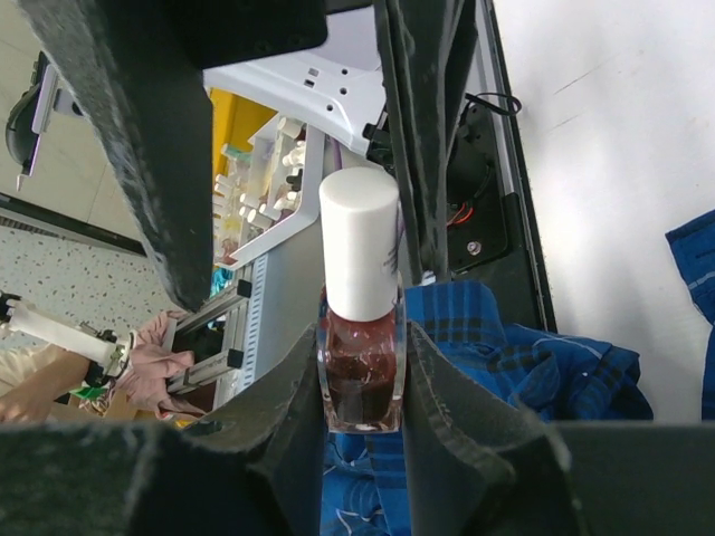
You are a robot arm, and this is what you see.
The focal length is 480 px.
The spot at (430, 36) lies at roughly 3.4 inches from the camera.
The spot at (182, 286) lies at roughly 4.1 inches from the camera.
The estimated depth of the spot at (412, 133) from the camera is 3.6 inches.
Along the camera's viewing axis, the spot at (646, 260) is 13.9 inches out.
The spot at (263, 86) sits 16.5 inches from the camera.
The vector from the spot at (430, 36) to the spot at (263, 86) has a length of 14.3 inches.
